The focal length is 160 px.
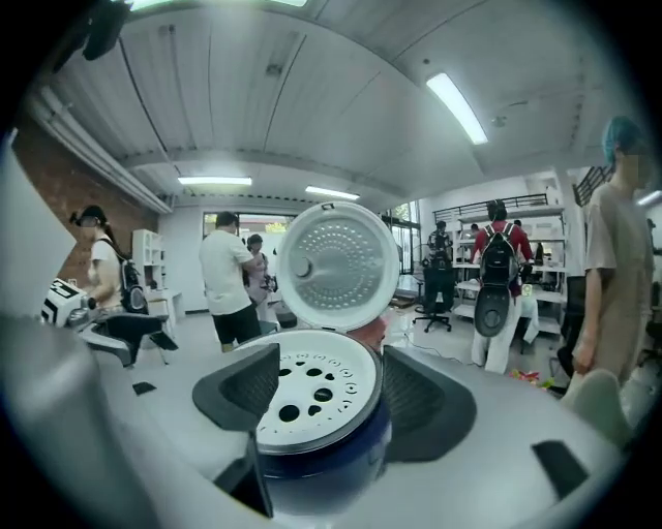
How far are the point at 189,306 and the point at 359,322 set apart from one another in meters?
4.447

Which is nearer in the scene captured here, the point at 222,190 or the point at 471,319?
the point at 471,319

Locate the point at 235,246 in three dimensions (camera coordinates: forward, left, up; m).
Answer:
(1.127, 0.754, 0.178)

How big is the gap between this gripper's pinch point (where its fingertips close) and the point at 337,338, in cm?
17.6

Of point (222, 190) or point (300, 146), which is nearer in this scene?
point (300, 146)

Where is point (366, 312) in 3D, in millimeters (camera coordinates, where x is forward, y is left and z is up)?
(277, -67, -81)

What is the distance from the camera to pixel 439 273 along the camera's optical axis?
1.970 metres

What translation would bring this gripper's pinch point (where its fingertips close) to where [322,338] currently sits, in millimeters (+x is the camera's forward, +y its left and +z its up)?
(169, 7, -77)

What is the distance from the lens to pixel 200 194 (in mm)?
2926

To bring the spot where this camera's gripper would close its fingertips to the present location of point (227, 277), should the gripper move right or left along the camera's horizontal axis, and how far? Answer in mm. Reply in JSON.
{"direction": "left", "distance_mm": 815}

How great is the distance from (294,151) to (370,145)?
118.9 cm

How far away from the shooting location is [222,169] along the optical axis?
207.4 cm

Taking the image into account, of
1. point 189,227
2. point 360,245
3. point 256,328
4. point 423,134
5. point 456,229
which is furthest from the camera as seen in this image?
point 189,227

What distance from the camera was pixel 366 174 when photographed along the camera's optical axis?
2871mm

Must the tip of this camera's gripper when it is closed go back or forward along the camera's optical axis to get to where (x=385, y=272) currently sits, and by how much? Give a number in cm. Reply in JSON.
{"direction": "forward", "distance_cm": 16.1}

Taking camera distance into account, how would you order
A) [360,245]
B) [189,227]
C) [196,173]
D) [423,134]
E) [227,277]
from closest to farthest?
1. [360,245]
2. [227,277]
3. [423,134]
4. [196,173]
5. [189,227]

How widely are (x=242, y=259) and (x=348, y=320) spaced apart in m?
1.158

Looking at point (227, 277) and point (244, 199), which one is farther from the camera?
point (244, 199)

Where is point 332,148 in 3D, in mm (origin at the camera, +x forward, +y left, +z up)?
(2070, -40, 1874)

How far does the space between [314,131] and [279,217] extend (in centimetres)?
278.3

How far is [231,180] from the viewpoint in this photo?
2.044 meters

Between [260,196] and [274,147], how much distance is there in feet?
6.513

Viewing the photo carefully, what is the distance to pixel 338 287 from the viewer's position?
0.305m

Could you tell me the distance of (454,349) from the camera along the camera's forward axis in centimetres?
152.1

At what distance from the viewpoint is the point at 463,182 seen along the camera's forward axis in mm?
2510

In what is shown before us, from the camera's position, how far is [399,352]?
0.082 metres

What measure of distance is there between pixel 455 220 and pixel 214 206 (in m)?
5.365
